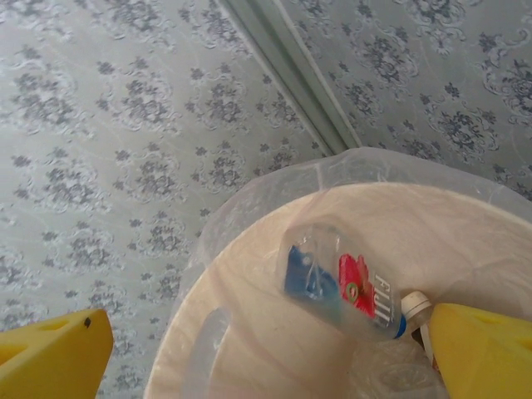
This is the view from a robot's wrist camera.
The forward distance from the fingertips along the gripper's axis to the bin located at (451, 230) is 10 cm.
The lateral shift required before the jaws line up with the bin is 11 cm right.
